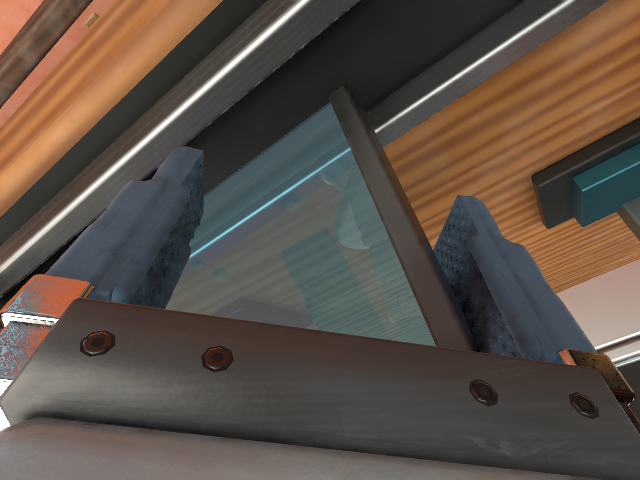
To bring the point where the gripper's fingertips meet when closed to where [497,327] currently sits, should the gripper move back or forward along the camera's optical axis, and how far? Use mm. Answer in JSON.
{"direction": "back", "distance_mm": 44}

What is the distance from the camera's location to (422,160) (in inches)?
10.50

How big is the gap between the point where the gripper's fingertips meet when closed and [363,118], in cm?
4.0

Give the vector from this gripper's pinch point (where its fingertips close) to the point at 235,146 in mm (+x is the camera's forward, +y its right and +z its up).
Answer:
(57, -48, 36)

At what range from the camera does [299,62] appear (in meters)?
0.18

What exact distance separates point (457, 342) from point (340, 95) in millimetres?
112

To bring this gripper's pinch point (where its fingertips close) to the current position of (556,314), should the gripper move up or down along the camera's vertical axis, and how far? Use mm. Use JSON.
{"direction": "down", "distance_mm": 33}

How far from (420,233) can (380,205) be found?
18 mm

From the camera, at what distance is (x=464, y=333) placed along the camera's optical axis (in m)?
0.12

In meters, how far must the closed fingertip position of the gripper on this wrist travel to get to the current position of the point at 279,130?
0.08

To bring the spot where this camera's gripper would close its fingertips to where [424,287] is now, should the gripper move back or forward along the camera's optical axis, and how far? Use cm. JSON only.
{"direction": "back", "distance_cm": 2.9}

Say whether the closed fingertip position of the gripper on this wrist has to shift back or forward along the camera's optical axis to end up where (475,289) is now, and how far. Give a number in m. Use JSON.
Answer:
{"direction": "back", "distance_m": 0.029}

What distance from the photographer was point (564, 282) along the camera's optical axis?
67.7 centimetres

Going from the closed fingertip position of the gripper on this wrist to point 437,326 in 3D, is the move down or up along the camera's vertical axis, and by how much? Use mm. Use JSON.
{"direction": "down", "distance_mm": 40}

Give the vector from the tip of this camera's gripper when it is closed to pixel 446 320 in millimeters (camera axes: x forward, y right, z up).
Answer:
(-35, 35, -38)

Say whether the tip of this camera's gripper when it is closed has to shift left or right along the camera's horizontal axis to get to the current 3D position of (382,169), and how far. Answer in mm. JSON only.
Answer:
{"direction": "right", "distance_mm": 20}

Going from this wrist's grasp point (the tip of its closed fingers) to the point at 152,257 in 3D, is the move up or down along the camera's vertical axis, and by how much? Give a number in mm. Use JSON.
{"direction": "down", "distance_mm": 18}

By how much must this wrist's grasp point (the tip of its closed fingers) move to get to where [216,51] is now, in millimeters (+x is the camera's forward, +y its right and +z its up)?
(5, -45, 62)

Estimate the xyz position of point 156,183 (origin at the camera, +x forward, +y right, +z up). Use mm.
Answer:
(115, -48, 17)
